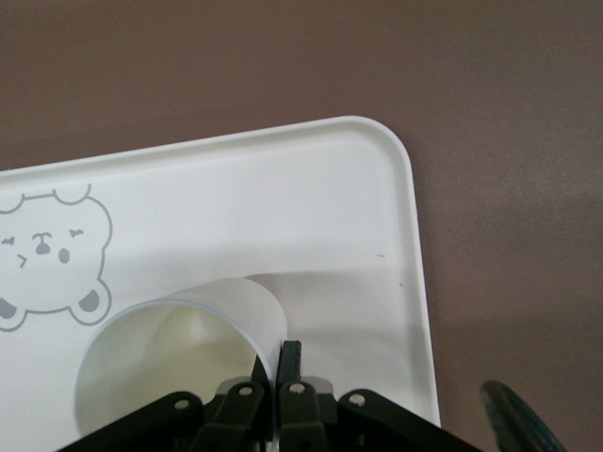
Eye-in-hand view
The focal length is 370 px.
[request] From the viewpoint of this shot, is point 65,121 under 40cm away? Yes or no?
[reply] yes
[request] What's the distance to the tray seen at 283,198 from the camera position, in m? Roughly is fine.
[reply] approximately 0.21m
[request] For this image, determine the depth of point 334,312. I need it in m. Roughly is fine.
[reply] approximately 0.21m
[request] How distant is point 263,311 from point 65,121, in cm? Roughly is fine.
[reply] approximately 19cm
